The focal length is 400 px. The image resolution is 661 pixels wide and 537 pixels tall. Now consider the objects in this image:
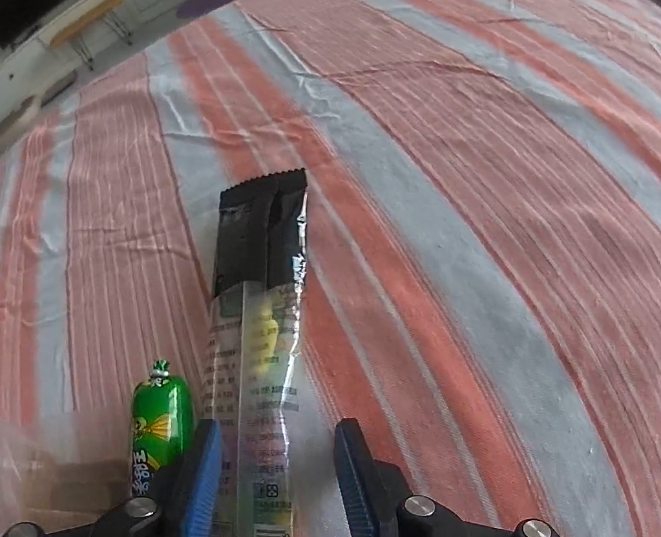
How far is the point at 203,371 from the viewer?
14.4cm

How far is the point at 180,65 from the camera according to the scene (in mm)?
291

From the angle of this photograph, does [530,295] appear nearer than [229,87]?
Yes

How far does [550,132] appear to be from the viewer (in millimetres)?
170

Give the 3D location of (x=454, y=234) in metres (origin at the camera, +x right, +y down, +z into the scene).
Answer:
(0.049, -0.014, 0.151)

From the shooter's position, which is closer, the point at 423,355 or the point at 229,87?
the point at 423,355

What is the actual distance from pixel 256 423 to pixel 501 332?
0.287 feet

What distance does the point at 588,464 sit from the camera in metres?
0.098

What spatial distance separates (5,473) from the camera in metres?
0.135

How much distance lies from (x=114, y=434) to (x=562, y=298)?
0.605 feet

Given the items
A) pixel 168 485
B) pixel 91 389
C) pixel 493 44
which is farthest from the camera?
pixel 493 44

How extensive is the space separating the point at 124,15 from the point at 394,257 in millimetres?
2582

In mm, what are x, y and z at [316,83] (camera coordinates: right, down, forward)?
(-5, -112, 224)

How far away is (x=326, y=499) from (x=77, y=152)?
304mm

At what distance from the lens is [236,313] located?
14.1 cm

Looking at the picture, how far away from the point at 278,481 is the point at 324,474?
18mm

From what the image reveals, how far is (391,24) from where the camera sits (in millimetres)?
251

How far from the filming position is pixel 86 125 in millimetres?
287

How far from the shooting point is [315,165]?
18.6 centimetres

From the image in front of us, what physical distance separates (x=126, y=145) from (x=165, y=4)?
2414mm

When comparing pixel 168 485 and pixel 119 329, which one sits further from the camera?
pixel 119 329

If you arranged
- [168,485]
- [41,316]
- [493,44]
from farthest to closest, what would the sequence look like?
[493,44]
[41,316]
[168,485]

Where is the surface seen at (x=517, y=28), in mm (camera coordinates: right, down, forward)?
(138, -175, 226)
